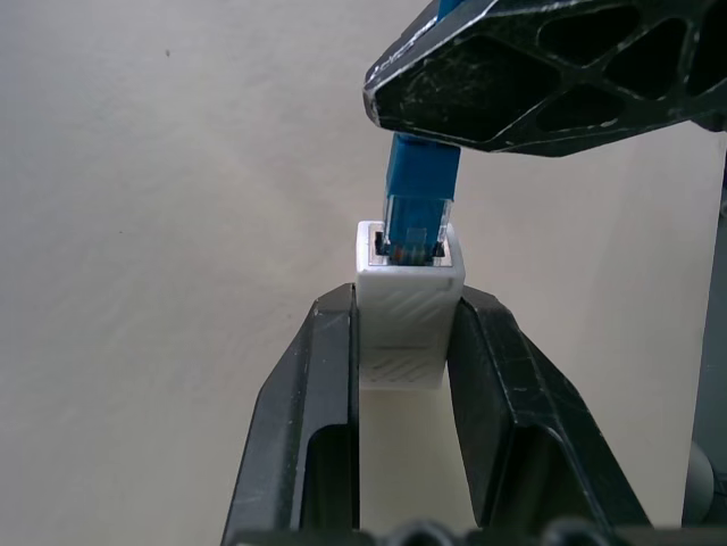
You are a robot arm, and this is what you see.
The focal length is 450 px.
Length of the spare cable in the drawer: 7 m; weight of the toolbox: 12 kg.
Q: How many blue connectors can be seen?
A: One
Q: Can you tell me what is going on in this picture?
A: Black gripper jaws hold a white block-shaped piece while a blue cable plug, held by another black gripper, is lined up with or partly in its opening, above a pale surface.
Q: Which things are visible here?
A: A blue plug with a clear tip, a white block-shaped piece with an opening, black gripper fingers and a pale surface.
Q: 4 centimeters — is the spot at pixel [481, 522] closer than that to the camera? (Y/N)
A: N
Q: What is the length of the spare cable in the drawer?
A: 7 m
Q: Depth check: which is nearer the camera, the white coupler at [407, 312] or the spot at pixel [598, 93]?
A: The spot at pixel [598, 93] is closer to the camera.
